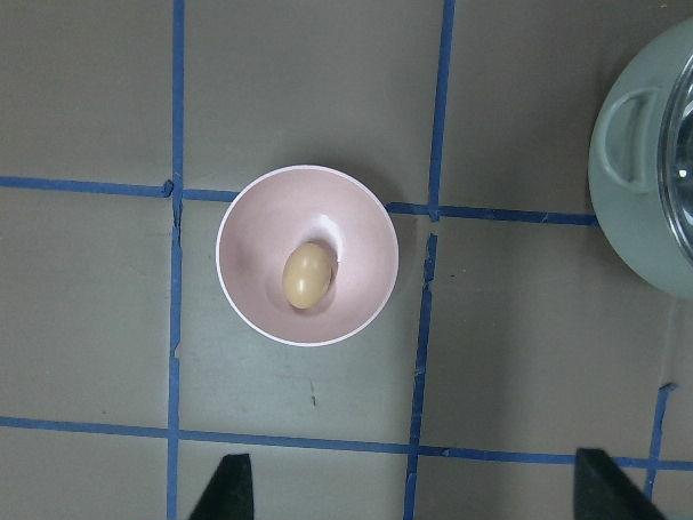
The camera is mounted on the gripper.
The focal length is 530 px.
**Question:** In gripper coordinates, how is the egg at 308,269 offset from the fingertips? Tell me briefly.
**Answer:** Roughly 65 millimetres left, 31 millimetres up and 309 millimetres forward.

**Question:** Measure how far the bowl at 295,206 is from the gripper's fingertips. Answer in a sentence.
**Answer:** I'd put it at 354 millimetres.

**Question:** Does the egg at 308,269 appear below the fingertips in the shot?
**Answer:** No.

